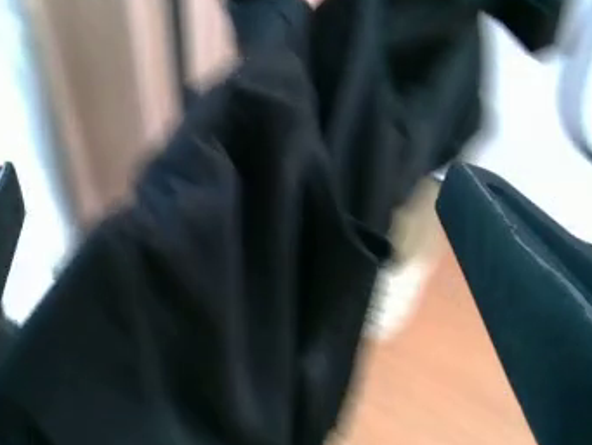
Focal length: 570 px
Point <540, 153> appears at a camera distance of 1.5 m.
The real-world distance between point <480, 197> and point <113, 70> is approximately 0.7 m.
Between point <545, 110> and point <480, 197>, the one closer to the camera is point <480, 197>.
The direct distance between point <502, 416> and point <540, 153> works out to 0.6 m.
Looking through the camera, point <502, 416> is about 1.3 m away.
